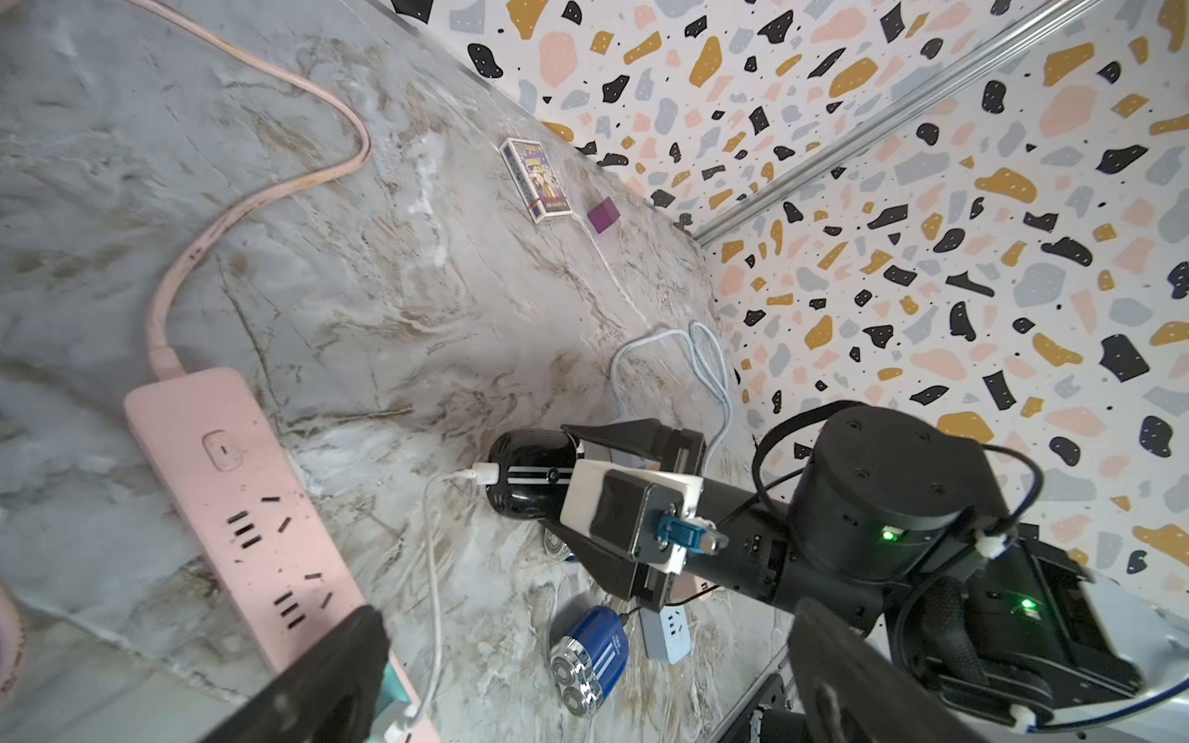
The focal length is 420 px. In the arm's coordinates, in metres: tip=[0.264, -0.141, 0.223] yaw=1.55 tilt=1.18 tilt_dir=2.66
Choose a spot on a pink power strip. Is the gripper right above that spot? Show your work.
Pink power strip: at (195, 419)
Going straight down, the gripper lands at: (303, 631)
Error right in the picture: about -0.076 m
Error up in the picture: about 0.079 m
Picture right, in the arm's axes = (cos(yaw), sin(yaw)) = (cos(1.55), sin(1.55)) = (0.021, 1.000)
Picture up, in the arm's axes = (-sin(yaw), cos(yaw)) = (-1.000, 0.021)
Move = error right * picture right + error up * picture up = -0.076 * (0.021, 1.000) + 0.079 * (-1.000, 0.021) = (-0.081, -0.074) m
Goal = tip + move = (0.264, -0.141) + (-0.081, -0.074) = (0.183, -0.215) m
Distance to move = sqrt((-0.081)^2 + (-0.074)^2) = 0.110 m
Lined up (within 0.02 m)? 0.110 >= 0.02, so no
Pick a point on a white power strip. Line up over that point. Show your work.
White power strip: at (666, 628)
Going straight down, the gripper lands at: (303, 631)
Error right in the picture: about 0.301 m
Error up in the picture: about 0.002 m
Picture right, in the arm's axes = (cos(yaw), sin(yaw)) = (cos(1.55), sin(1.55)) = (0.021, 1.000)
Picture up, in the arm's axes = (-sin(yaw), cos(yaw)) = (-1.000, 0.021)
Move = error right * picture right + error up * picture up = 0.301 * (0.021, 1.000) + 0.002 * (-1.000, 0.021) = (0.004, 0.301) m
Goal = tip + move = (0.264, -0.141) + (0.004, 0.301) = (0.268, 0.160) m
Distance to move = sqrt(0.004^2 + 0.301^2) = 0.301 m
Already lined up (within 0.02 m)? 0.301 >= 0.02, so no
